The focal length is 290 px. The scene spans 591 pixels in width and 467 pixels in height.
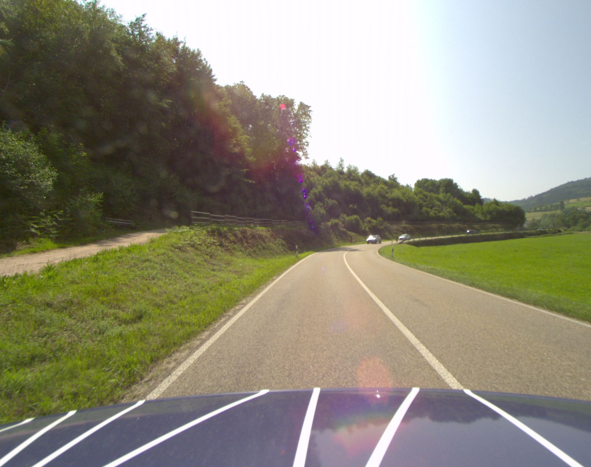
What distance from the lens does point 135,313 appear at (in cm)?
546

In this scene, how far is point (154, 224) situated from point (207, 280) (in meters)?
12.2

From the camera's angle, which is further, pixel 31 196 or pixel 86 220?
pixel 86 220

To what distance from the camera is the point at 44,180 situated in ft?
35.1

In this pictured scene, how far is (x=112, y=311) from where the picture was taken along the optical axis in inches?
219

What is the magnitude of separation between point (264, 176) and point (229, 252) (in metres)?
40.4

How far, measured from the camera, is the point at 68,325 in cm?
471

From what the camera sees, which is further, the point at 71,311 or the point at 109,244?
the point at 109,244

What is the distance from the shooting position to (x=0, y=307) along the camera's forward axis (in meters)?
4.80

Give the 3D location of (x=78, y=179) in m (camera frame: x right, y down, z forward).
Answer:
(-9.42, -2.35, 13.69)

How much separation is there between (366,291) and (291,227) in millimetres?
36336

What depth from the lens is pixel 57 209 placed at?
1339 centimetres

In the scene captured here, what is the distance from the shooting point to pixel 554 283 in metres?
12.1

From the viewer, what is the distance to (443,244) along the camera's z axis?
7029 cm

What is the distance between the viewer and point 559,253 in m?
28.4

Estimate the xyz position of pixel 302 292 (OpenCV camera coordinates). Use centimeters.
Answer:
(27, 188, 928)

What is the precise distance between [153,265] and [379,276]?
8454mm

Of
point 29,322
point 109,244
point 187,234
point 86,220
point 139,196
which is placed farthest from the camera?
point 139,196

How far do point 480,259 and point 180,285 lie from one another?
3051cm

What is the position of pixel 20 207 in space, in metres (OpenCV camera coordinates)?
(-8.93, -0.82, 10.35)

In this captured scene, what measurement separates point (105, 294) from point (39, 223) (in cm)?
726

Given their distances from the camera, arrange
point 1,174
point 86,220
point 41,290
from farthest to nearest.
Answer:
point 86,220, point 1,174, point 41,290

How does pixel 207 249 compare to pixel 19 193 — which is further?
pixel 207 249
